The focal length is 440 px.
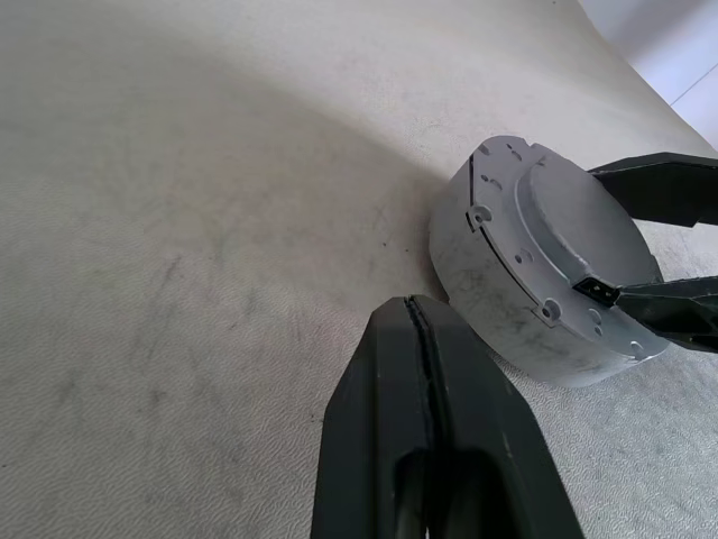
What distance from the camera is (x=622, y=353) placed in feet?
0.432

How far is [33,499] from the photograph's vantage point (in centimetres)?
8.2

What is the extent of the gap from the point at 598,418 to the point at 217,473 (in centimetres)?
13.1

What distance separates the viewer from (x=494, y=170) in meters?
0.165

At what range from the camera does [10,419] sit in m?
0.088

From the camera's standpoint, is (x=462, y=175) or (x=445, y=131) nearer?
(x=462, y=175)

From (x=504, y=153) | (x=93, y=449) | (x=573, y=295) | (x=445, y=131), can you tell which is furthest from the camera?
(x=445, y=131)

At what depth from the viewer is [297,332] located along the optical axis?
0.127 m

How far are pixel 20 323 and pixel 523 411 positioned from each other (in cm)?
10.6

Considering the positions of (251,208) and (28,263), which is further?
(251,208)

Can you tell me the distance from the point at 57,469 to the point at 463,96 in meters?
0.279

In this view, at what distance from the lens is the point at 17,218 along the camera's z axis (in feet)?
0.362

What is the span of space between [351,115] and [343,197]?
0.057m

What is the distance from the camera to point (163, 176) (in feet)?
0.458

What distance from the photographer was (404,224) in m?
0.179

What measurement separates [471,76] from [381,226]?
196 mm

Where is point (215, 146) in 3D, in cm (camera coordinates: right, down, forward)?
(-5.2, -4.4, 15.8)

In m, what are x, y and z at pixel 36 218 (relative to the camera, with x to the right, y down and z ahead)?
(-0.085, -0.013, 0.113)

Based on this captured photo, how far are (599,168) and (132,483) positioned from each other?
0.209 m

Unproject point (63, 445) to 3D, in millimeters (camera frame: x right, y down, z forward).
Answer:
(-61, 36, 89)

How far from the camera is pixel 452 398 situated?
2.48 inches

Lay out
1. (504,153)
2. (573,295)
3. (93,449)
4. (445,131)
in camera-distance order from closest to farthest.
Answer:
1. (93,449)
2. (573,295)
3. (504,153)
4. (445,131)

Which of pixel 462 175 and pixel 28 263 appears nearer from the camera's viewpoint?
pixel 28 263
